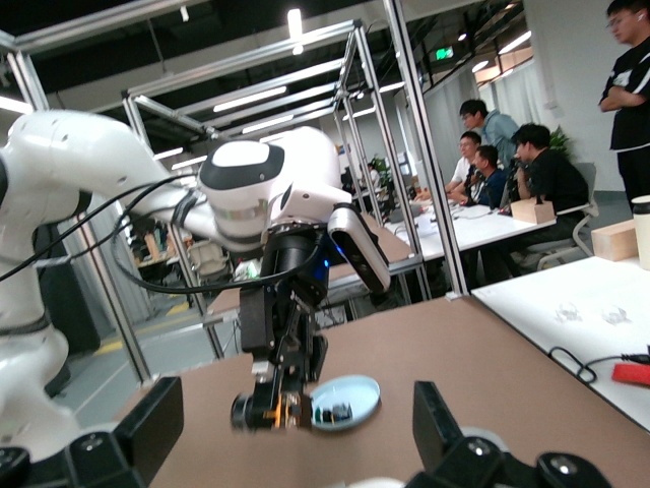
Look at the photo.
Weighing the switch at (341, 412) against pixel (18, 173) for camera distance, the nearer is pixel (18, 173).
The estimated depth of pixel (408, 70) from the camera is 124cm.
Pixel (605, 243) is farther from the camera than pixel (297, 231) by 92cm.
